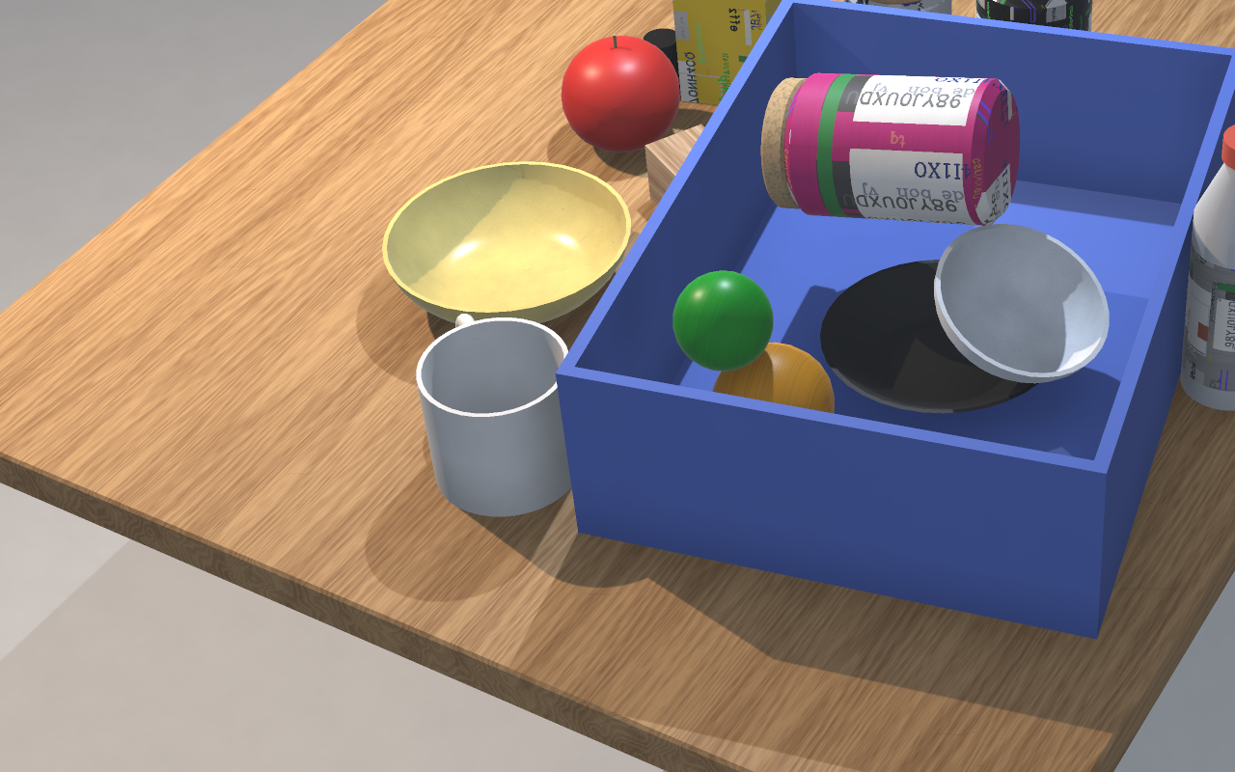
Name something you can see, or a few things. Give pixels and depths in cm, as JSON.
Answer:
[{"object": "jar", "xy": [892, 148], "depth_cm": 136.7}, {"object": "bowl", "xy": [507, 241], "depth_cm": 156.6}]

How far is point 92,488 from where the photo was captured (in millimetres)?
1422

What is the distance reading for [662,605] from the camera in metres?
1.30

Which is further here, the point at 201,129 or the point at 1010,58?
the point at 201,129

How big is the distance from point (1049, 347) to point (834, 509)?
21.1 centimetres

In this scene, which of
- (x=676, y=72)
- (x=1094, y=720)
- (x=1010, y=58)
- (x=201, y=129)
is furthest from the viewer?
(x=201, y=129)

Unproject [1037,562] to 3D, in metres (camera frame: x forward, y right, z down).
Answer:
(1.234, 0.220, 0.092)

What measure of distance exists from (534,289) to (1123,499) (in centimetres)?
43.9

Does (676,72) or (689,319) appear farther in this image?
(676,72)

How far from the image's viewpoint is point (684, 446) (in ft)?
4.19

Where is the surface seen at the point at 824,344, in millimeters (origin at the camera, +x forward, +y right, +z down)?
(1420, 125, -25)

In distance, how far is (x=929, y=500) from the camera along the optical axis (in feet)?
4.05

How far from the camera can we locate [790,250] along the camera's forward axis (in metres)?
1.53

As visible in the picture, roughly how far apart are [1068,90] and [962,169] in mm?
194

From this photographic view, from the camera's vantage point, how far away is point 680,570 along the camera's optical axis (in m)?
1.32

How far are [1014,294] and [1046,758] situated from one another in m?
0.33

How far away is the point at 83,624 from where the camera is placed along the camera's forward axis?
2303mm

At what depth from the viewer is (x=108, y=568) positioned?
2.36 metres
